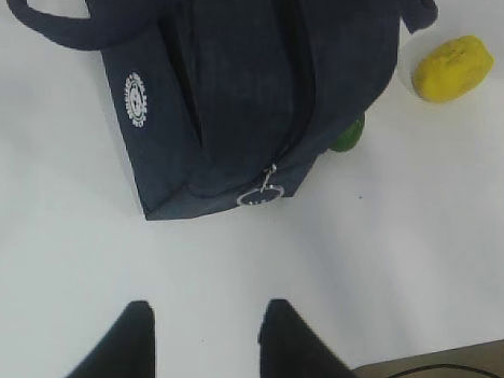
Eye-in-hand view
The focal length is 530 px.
After the wrist spins the camera 360 degrees about its viewing axis, where does the padded handle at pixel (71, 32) appear, right or left?
A: left
B: right
A
If the padded handle were moved to the opposite side of the gripper, would it then be to the right of the gripper from the camera's view?
A: yes
B: no
A
To close the horizontal gap between the white round logo and the gripper by moving only the gripper, should it be shifted left or right?
A: left
B: right
A
If the photo were rotated a quarter turn clockwise, would the white round logo end up nearer the top or bottom?
A: bottom
B: top
B
